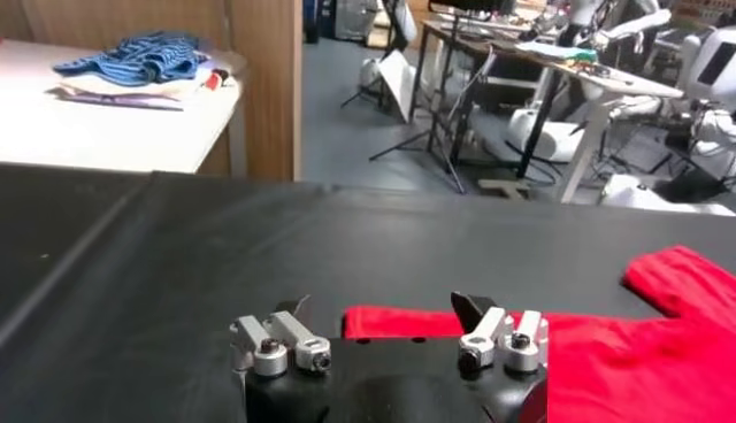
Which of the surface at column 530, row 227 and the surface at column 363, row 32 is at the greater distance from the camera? the surface at column 363, row 32
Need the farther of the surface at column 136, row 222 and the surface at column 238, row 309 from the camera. the surface at column 136, row 222
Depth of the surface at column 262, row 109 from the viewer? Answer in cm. 96.9 cm
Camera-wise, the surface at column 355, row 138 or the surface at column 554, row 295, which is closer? the surface at column 554, row 295
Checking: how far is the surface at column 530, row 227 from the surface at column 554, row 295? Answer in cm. 12.4 cm
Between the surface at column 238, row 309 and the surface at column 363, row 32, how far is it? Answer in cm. 582.3 cm
